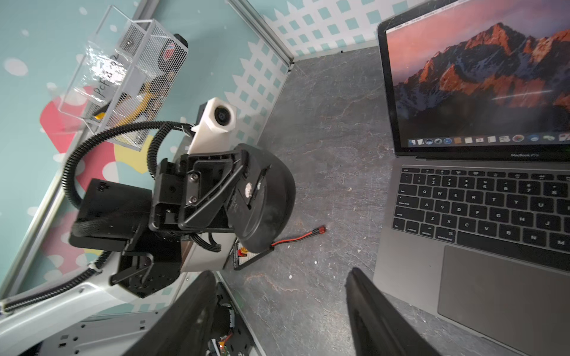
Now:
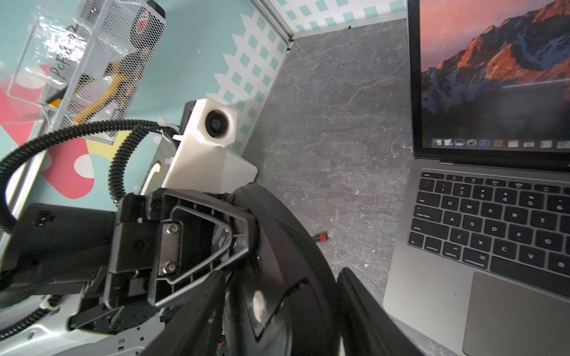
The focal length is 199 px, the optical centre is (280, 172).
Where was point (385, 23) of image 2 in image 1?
[371, 48]
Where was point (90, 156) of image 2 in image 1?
[116, 163]
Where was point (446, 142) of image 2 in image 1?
[419, 142]
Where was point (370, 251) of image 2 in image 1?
[362, 238]
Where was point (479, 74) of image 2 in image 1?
[435, 86]
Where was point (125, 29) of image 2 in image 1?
[155, 56]
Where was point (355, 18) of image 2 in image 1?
[346, 44]
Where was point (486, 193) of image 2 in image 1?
[452, 181]
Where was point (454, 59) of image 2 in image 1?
[416, 76]
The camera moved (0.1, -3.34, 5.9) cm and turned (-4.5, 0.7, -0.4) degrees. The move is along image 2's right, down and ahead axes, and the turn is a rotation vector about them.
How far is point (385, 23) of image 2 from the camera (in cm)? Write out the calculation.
In image 1: (371, 48)
Lens distortion: small, but non-square pixels can throw off triangulation
Depth by eye ≈ 42.5 cm
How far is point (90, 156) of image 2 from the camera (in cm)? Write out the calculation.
In image 1: (116, 163)
Lens distortion: small
With the camera's turn undone = (116, 163) rotated by (4.5, -0.7, 0.4) degrees = (111, 146)
Disparity in x = 111 - 90 = 21 px
Pixels from centre = 111 - 280 = -169 px
Depth = (focal length × move right - pixels from centre × move ahead) / disparity = (199 × 0.1 - (-169) × 5.9) / 21 = (19.9 - (-997.1)) / 21 = 1017 / 21 = 48.4 cm
